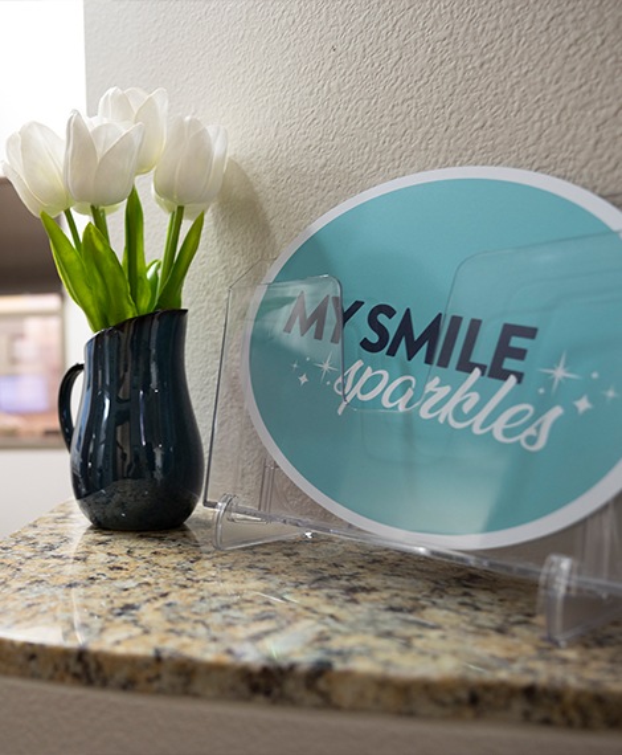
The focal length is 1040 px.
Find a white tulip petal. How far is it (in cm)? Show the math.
Location: (80, 159)
Edge pixels: (77, 113), (82, 201)
Span in the image = sqrt((82 - 77)^2 + (201 - 113)^2) = 88 px
True span ≈ 5.7 cm
Distance from the camera = focal length * true span / span in the image = 1040 * 5.7 / 88 = 67.4 cm
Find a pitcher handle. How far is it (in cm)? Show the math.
Location: (68, 403)
Edge pixels: (68, 448), (70, 367)
Span in the image = sqrt((70 - 68)^2 + (448 - 367)^2) = 81 px
True span ≈ 5.9 cm
Distance from the camera = focal length * true span / span in the image = 1040 * 5.9 / 81 = 75.8 cm
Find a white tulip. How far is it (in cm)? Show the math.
Location: (191, 166)
Edge pixels: (184, 215), (201, 123)
Span in the image = sqrt((201 - 184)^2 + (215 - 123)^2) = 94 px
True span ≈ 6.3 cm
Distance from the camera = focal length * true span / span in the image = 1040 * 6.3 / 94 = 69.7 cm
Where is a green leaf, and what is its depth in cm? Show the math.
Location: (136, 254)
Edge pixels: (133, 188), (140, 313)
Span in the image = sqrt((140 - 133)^2 + (313 - 188)^2) = 125 px
True span ≈ 8.7 cm
Distance from the camera = focal length * true span / span in the image = 1040 * 8.7 / 125 = 72.4 cm
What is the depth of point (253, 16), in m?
0.757
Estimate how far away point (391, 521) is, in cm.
60.3
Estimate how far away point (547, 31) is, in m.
0.644
